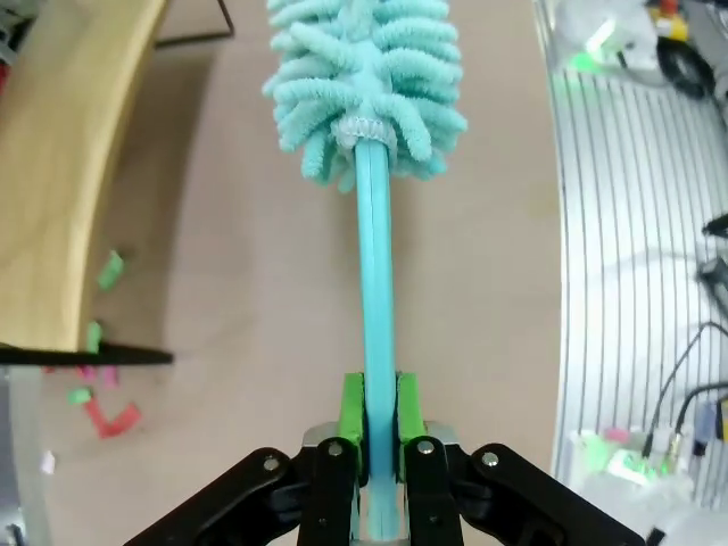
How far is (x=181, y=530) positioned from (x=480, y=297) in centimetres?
35.8

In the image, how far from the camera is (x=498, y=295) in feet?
1.301

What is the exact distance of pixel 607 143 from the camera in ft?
1.894

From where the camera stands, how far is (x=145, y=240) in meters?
0.408

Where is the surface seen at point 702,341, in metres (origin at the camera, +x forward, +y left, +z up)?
(0.519, -0.547, -0.101)

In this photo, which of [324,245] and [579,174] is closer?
[324,245]

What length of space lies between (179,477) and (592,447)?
0.529m

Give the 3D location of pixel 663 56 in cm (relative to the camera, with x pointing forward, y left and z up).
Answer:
(59.1, -59.1, 45.2)

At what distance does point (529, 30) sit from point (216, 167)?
1.421 feet

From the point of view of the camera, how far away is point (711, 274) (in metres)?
0.515

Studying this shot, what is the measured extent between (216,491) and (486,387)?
1.098 ft

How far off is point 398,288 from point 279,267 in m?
0.119

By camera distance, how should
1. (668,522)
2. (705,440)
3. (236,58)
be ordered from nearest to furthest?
1. (668,522)
2. (236,58)
3. (705,440)

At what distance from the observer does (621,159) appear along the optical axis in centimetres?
57.3

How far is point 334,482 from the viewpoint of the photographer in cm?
9.2

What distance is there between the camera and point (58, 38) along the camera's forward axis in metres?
0.273

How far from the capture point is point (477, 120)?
1.399ft

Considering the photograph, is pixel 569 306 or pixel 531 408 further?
pixel 569 306

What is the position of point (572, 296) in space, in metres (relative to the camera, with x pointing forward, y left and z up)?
(0.538, -0.286, -0.023)

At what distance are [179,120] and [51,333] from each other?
30.3 centimetres

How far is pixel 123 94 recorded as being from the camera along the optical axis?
0.845 ft

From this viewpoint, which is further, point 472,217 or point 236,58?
point 236,58

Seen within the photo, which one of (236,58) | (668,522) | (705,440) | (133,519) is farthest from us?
(705,440)
